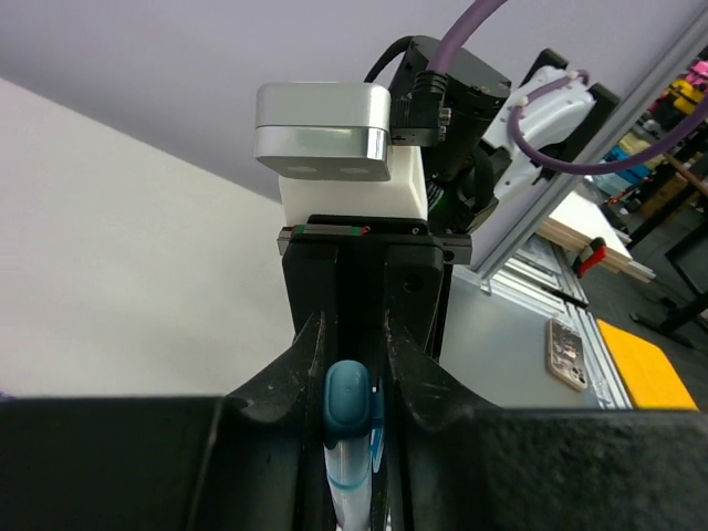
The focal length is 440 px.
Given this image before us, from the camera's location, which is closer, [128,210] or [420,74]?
[420,74]

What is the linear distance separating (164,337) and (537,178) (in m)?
0.450

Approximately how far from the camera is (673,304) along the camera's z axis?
3645 millimetres

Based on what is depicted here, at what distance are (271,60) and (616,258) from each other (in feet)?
3.006

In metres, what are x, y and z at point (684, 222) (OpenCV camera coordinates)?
(3.067, -0.424, 4.060)

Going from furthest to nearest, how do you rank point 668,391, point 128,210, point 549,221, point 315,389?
1. point 668,391
2. point 549,221
3. point 128,210
4. point 315,389

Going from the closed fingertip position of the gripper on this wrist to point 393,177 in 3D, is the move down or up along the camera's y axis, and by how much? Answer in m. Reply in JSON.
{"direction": "up", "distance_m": 0.052}

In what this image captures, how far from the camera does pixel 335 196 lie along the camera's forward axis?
0.563 ft

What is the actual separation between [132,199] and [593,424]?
64.5 cm

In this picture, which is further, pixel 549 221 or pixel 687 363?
pixel 687 363

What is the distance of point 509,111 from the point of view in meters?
0.355

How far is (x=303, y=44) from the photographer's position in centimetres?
63.4

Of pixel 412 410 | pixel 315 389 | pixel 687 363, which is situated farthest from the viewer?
pixel 687 363

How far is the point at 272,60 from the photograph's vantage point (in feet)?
2.132

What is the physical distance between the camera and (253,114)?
2.313ft

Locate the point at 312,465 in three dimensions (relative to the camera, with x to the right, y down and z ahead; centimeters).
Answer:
(-0.9, 3.9, 8.5)

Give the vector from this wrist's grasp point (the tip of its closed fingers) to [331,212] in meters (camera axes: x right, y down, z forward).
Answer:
(-0.010, -0.041, 0.028)

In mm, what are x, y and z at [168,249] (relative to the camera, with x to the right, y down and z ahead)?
(-244, -23, 551)

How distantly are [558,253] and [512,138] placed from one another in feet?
2.782

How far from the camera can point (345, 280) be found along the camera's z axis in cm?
17.7

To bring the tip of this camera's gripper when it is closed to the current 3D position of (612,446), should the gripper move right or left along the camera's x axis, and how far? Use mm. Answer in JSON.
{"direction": "right", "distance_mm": 21}

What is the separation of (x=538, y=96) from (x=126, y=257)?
47.7 centimetres

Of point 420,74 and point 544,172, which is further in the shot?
point 544,172

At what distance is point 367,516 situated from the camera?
157 mm

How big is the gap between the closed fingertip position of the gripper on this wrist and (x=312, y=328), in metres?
0.026

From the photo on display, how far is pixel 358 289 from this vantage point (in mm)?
178

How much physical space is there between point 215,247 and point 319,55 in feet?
1.056
